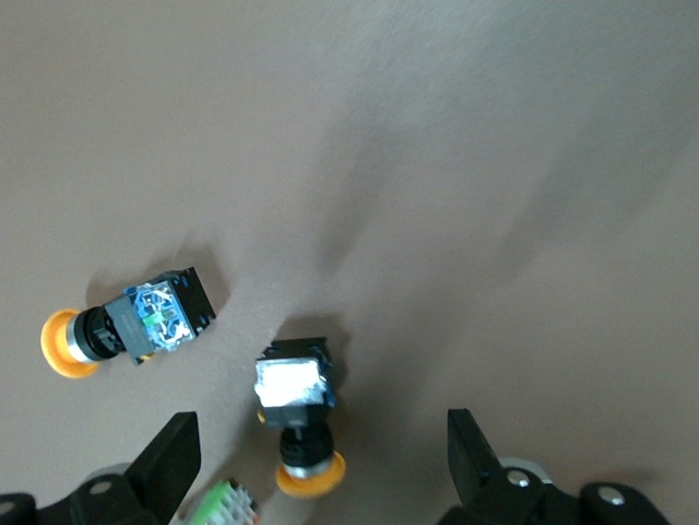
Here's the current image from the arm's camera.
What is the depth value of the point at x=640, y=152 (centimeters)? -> 19.6
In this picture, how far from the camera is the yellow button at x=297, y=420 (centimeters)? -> 21.5
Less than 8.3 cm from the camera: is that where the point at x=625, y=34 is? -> Nope.
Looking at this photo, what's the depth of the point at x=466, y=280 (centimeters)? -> 21.9
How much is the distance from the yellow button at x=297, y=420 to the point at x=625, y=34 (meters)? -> 0.236
